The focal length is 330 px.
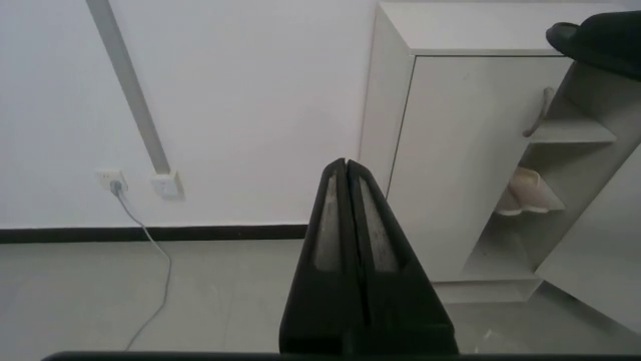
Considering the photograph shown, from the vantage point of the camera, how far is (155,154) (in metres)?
1.00

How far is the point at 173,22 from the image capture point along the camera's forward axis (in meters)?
0.78

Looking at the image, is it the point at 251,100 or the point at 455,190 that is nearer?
the point at 455,190

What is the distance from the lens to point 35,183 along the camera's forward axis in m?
1.08

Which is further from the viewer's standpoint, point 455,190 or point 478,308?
point 478,308

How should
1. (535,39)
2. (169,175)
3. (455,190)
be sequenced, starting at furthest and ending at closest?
(169,175) → (455,190) → (535,39)

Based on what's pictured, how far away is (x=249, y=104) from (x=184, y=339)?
2.495ft

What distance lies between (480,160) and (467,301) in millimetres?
666

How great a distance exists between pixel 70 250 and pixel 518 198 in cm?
156.6

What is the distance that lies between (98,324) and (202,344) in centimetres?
36.0

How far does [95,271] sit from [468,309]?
1341 mm

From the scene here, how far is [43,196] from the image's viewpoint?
1.12 m

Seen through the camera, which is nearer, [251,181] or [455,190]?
[455,190]

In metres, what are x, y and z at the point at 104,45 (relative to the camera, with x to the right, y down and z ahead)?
(-0.528, -0.342, 0.802)

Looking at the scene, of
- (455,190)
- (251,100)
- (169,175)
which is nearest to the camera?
(455,190)

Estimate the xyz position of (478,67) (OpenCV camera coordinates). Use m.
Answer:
(0.270, -0.199, 0.556)

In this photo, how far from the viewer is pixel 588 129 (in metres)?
0.81

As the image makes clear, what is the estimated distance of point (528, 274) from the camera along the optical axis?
41.59 inches

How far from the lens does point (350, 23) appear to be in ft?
2.62

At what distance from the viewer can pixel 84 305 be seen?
1104 millimetres

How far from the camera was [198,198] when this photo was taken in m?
1.16

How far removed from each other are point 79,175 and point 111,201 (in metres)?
0.13

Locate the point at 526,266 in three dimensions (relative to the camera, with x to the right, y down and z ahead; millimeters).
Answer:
(682, 268, 1076)
